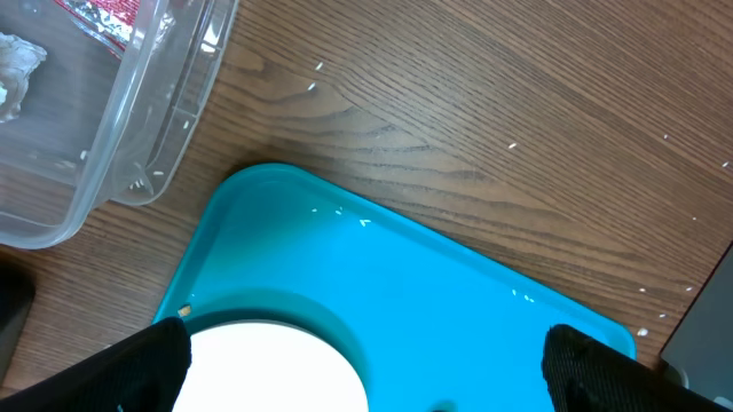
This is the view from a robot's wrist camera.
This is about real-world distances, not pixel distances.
The distance from the point at (688, 394) to the point at (635, 20) is 329 mm.
The distance from the point at (204, 18) to the point at (436, 234) is 222 mm.
The distance from the point at (41, 296) to the point at (551, 304) is 407 mm.
Of the point at (635, 20) and the point at (204, 18), the camera is farther from the point at (635, 20).
Seen from the camera, the point at (688, 394) lies at a depth of 61 mm.
From the viewpoint of this photo, the point at (436, 234) is 298 mm away.
From the lens, the point at (322, 302) is about 298 mm away.
The camera sees the point at (41, 296) at a depth of 263 mm.
